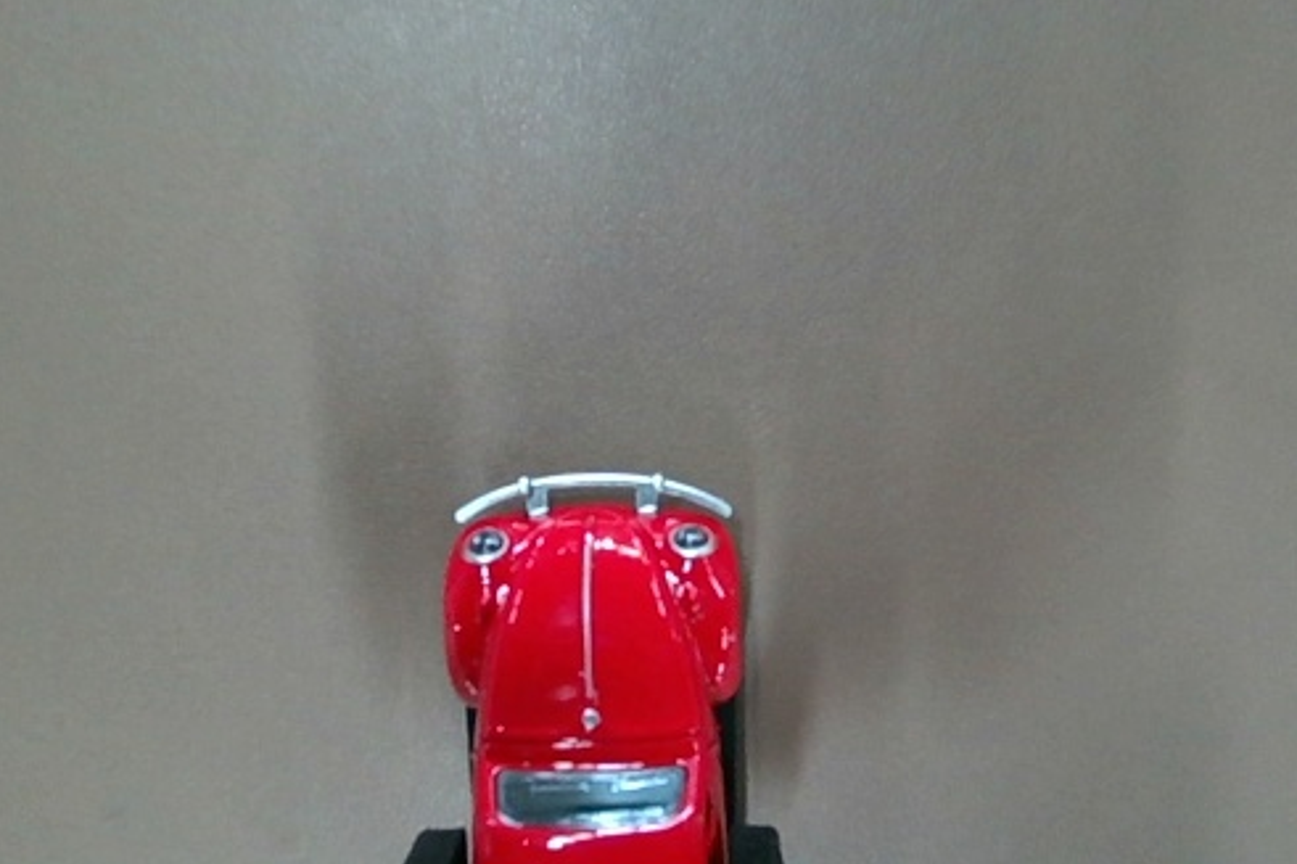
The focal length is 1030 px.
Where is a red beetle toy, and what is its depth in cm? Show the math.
Position in the image: (593, 611)
Endpoints: (474, 796), (725, 796)
Apparent size = 725 - 474 = 251 px
Actual size: about 3.5 cm
Depth = focal length * actual size / apparent size = 1030 * 3.5 / 251 = 14.4 cm
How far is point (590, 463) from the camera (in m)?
0.169
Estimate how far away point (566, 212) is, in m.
0.163
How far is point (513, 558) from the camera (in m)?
0.148
